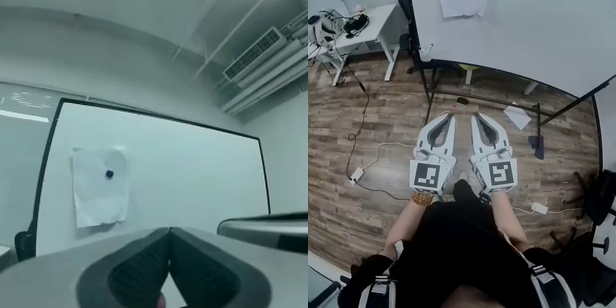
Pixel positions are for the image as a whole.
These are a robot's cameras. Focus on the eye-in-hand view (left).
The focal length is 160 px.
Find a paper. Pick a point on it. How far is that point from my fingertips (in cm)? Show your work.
Where the fingertips would meet: at (178, 224), depth ≈ 11.0 cm
Paper: at (99, 187), depth ≈ 56.1 cm
Ahead = object depth − fingertip depth = 56.1 − 11.0 = 45.1 cm
Right of the fingertips ≈ -26.0 cm
Down from the fingertips ≈ 8.2 cm
Total distance = √(ahead² + right² + down²) = √(45.1² + (-26.0)² + 8.2²) = 52.7 cm
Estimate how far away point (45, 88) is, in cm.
139.8
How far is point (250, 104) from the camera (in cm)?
225.5
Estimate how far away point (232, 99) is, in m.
2.366
